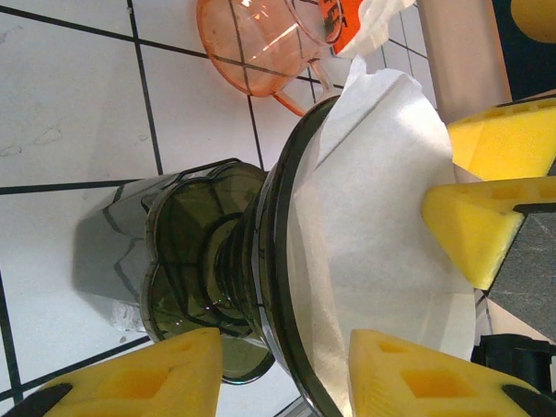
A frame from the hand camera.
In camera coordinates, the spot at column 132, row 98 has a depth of 24.6 cm.
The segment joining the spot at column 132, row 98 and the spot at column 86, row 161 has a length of 5.6 cm.
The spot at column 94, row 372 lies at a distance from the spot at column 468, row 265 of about 12.0 cm.
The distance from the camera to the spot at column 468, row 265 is 12.9 cm.
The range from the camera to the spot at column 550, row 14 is 61.6 cm.
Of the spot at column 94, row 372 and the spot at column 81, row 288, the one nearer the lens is the spot at column 94, row 372.
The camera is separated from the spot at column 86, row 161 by 21.9 cm.
